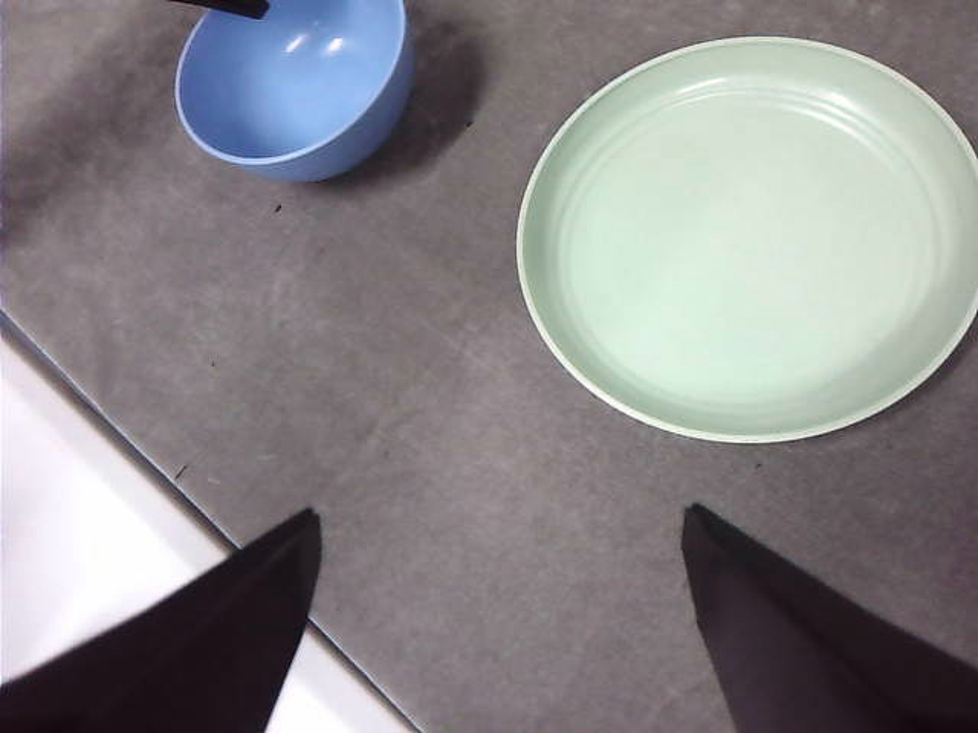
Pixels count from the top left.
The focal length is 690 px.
How far does the bowl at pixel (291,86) lie from the point of view of this shot? (Unit: centimeters) ~42.3 cm
Say whether the bowl is left of the gripper. Reply YES or NO. YES
Where does the plate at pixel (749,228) sit laterally compared with the fingertips? (Unit: centimeters) right 11.9 cm
